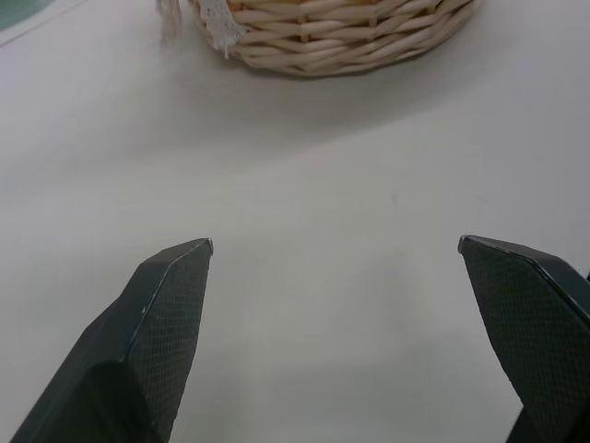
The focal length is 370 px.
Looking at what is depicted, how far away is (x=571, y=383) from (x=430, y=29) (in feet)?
0.566

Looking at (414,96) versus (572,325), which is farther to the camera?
(414,96)

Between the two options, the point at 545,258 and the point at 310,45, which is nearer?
the point at 545,258

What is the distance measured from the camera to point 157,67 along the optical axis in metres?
0.246

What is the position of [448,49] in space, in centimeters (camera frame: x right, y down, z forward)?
(9.0, -10.2, 21.1)

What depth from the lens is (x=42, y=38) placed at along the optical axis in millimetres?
302

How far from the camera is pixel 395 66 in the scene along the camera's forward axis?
0.689 feet

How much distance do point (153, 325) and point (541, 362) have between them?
73 millimetres

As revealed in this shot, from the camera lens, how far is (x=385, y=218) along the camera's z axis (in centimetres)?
15.2

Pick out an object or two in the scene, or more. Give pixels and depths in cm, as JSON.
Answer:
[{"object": "basket", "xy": [331, 37], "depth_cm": 18.5}]

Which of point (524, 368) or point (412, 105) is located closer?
point (524, 368)

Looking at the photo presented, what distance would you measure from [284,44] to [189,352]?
168 millimetres

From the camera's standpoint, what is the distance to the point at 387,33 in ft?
0.591

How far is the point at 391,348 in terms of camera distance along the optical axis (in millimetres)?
111

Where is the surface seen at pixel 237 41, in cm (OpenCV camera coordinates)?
(-3.2, -10.1, 19.9)

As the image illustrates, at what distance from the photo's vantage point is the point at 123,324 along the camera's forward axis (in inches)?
2.38

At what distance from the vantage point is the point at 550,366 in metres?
0.066
